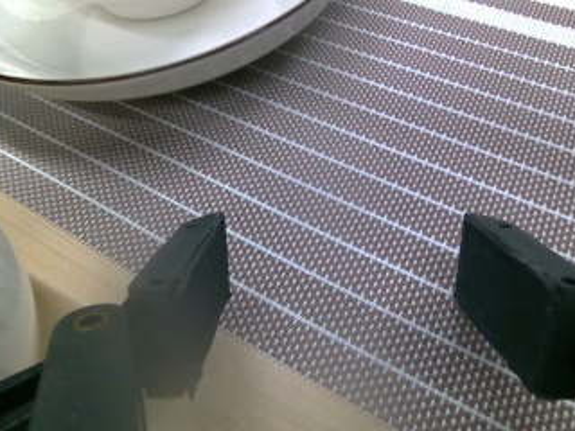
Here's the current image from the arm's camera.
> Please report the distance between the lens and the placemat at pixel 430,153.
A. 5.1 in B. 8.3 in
A.
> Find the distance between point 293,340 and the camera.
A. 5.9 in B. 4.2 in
B.
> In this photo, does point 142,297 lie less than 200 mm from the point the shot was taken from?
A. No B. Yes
B.
